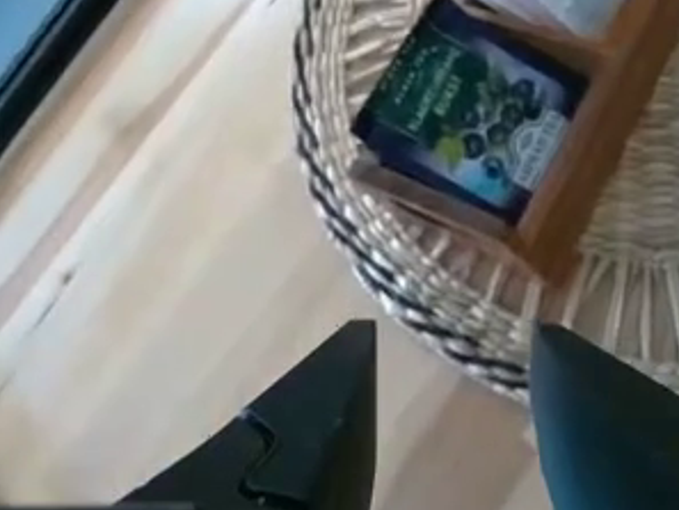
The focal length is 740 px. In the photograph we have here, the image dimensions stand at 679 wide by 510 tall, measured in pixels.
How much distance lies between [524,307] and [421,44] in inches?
4.48

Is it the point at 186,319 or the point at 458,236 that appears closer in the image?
the point at 458,236

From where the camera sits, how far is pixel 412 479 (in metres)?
0.31

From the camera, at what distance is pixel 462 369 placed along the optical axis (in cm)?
31.1

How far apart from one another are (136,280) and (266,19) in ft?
0.53

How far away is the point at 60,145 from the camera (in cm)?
46.9

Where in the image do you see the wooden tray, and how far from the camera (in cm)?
(625, 90), 27.7 cm

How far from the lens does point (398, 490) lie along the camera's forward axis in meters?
0.31

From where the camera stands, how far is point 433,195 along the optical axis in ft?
0.92

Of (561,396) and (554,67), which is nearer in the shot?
(561,396)

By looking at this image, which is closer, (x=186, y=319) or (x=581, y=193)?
(x=581, y=193)

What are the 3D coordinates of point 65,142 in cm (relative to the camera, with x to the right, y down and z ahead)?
(-16.7, -6.9, 46.6)

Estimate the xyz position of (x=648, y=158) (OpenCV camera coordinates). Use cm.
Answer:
(12.6, -3.9, 29.2)

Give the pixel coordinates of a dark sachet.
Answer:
(465, 110)

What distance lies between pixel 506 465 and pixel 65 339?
0.25 metres

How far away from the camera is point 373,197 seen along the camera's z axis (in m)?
0.35

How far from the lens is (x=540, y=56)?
0.915ft

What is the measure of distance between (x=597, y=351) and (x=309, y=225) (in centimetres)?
27.7

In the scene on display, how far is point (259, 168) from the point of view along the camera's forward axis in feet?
1.28
